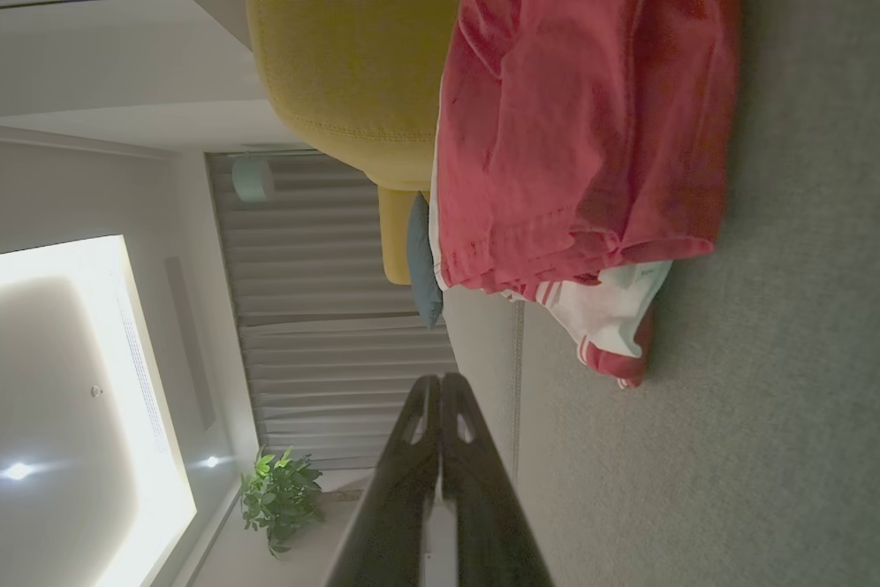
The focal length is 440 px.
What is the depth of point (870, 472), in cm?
11.0
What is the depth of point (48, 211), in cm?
226.0
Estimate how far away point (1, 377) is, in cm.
192.1
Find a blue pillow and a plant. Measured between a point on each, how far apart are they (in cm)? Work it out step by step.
Blue pillow: pixel (426, 297), depth ≈ 184.6 cm
Plant: pixel (281, 491), depth ≈ 352.8 cm
Offset in the image plane ≈ 182.9 cm
Depth offset = 352.8 - 184.6 = 168.2 cm
Total distance = sqrt(offset in the image plane^2 + depth offset^2) = sqrt(182.9^2 + 168.2^2) = 248.5 cm
